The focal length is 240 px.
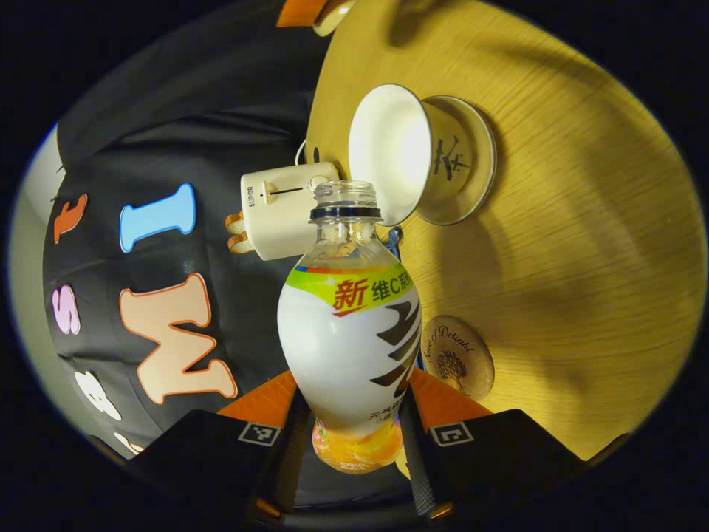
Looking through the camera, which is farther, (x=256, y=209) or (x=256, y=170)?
(x=256, y=170)

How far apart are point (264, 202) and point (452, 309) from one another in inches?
11.97

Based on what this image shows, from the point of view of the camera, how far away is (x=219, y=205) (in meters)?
0.607

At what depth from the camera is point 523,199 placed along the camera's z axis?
10.7 centimetres

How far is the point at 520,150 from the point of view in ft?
0.312

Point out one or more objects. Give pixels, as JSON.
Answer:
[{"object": "white teacup", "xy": [400, 162]}, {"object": "round wooden coaster", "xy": [458, 356]}, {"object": "water bottle", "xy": [349, 348]}]

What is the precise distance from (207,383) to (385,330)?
647mm

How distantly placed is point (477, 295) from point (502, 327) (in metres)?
0.034

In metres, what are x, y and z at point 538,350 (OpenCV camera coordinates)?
(0.119, 0.062, 0.110)

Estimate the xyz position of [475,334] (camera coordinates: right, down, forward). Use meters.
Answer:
(0.096, 0.061, 0.163)

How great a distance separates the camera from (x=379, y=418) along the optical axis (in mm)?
92

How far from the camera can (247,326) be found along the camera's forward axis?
0.553 m

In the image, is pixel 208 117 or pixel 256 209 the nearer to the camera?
pixel 256 209

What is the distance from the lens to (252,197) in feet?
1.083

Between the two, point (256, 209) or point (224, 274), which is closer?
point (256, 209)

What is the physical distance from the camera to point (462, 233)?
163 mm

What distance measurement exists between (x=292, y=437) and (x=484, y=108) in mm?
221

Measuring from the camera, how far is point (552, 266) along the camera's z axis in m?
0.098
